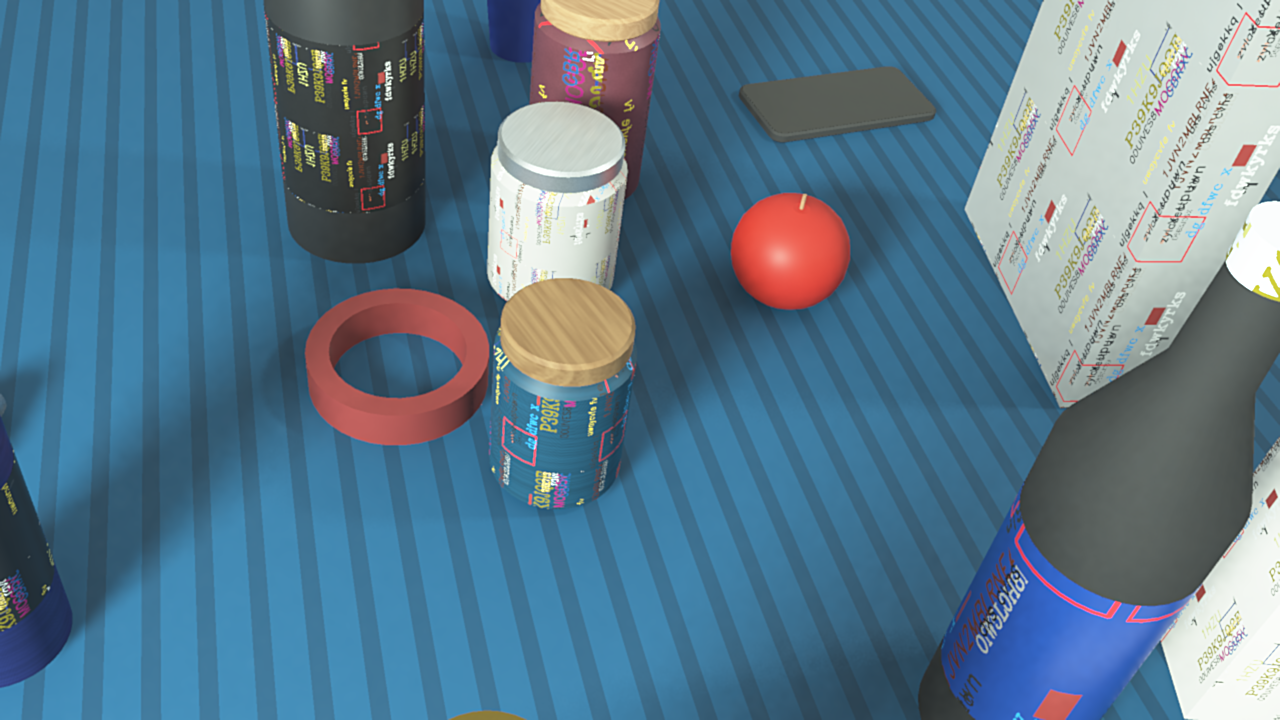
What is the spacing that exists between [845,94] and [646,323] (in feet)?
1.033

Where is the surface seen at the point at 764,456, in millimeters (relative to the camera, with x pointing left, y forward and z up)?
(-71, 700, -55)

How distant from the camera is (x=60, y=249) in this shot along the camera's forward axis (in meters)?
0.754

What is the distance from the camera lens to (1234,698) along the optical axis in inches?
23.39

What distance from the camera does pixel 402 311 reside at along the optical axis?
72.5 cm

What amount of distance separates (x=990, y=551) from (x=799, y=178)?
1.402 ft

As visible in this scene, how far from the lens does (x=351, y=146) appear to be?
713 mm

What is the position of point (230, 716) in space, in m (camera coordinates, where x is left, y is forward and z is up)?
(0.183, 0.553, -0.159)

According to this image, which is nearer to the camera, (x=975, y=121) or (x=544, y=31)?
(x=544, y=31)

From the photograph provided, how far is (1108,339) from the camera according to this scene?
715 millimetres

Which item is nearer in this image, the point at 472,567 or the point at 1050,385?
the point at 472,567

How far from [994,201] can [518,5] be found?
0.376m

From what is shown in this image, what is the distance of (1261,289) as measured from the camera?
15.33 inches

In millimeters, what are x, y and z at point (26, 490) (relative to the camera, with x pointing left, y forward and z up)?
(255, 514, -54)

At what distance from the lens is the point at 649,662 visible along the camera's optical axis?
597mm

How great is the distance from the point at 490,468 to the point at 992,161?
415 mm

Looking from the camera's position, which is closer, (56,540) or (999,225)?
(56,540)

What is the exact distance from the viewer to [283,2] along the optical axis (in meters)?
0.658

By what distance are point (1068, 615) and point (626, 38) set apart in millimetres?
436

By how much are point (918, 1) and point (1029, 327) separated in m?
0.436

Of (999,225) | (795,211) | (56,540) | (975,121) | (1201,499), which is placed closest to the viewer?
(1201,499)

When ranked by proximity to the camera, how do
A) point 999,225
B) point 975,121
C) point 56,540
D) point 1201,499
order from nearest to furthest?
point 1201,499
point 56,540
point 999,225
point 975,121

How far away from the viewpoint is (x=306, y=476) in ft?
2.142
